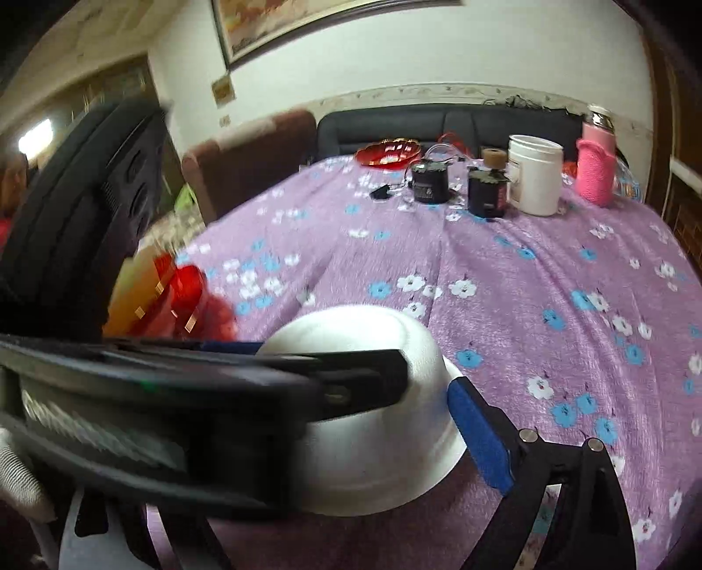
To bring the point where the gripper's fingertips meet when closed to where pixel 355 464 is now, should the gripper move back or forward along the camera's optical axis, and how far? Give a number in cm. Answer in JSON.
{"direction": "back", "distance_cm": 4.0}

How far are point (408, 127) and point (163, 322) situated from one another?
1.47 m

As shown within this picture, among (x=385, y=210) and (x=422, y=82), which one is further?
(x=422, y=82)

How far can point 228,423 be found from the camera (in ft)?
0.14

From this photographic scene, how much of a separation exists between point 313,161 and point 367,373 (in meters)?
1.76

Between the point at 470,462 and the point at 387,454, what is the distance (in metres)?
0.08

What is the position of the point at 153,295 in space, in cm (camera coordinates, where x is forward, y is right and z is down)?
(19.1, -16.9, -0.6)

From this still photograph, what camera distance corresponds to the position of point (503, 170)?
10.96 inches

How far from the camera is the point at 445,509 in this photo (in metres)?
0.11

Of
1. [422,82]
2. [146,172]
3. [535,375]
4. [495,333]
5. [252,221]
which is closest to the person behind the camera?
[146,172]

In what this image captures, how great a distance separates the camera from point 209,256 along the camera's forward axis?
38.0 cm

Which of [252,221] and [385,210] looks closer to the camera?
[385,210]

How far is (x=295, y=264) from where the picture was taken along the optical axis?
0.32 meters

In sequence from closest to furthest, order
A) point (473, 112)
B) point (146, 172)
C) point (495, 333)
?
point (146, 172) → point (495, 333) → point (473, 112)

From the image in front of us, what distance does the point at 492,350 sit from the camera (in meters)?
0.18

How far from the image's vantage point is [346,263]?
0.29 metres

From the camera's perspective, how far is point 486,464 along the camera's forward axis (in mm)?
64

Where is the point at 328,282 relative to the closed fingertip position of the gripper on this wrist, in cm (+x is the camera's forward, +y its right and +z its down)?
(14.7, -2.0, -5.7)

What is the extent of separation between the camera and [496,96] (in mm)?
991

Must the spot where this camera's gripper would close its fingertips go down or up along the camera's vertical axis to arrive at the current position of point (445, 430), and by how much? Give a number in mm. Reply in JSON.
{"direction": "down", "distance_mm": 19}

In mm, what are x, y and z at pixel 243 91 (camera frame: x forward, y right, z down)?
(1652, -884, -1816)

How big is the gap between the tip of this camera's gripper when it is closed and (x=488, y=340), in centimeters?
12.4

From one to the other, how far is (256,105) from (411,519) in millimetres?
2536

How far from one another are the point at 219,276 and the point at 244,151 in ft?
4.18

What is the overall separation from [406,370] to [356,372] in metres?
0.03

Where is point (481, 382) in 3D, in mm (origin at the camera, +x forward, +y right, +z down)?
(164, 94, 55)

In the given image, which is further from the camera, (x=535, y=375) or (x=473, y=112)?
(x=473, y=112)
